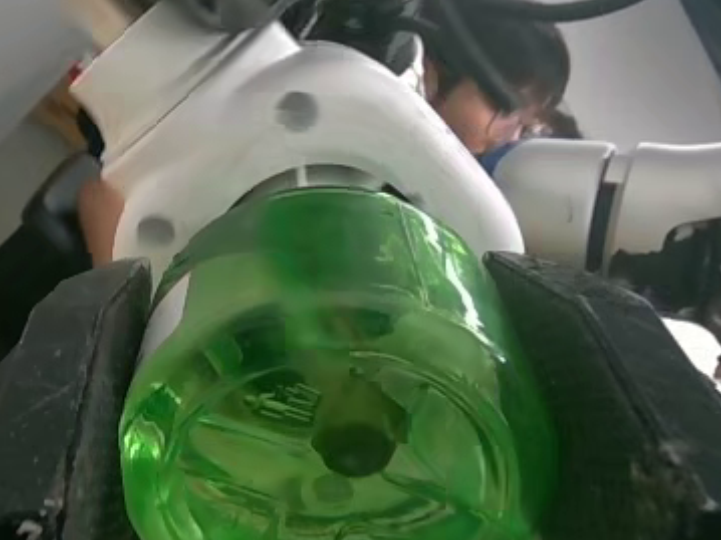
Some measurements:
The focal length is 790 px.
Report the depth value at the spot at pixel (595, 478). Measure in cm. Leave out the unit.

8

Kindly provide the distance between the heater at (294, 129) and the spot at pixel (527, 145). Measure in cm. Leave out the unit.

21

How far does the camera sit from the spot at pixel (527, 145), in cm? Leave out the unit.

33

